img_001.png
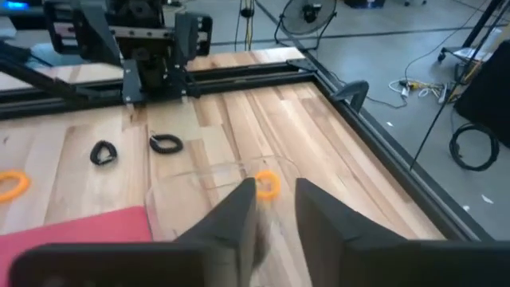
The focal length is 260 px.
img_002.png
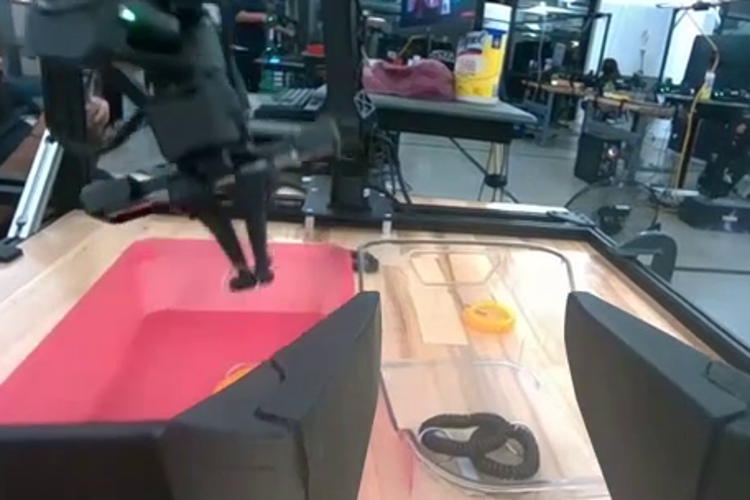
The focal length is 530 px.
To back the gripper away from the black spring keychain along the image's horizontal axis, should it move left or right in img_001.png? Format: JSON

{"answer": "right"}

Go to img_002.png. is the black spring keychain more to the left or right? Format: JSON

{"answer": "right"}

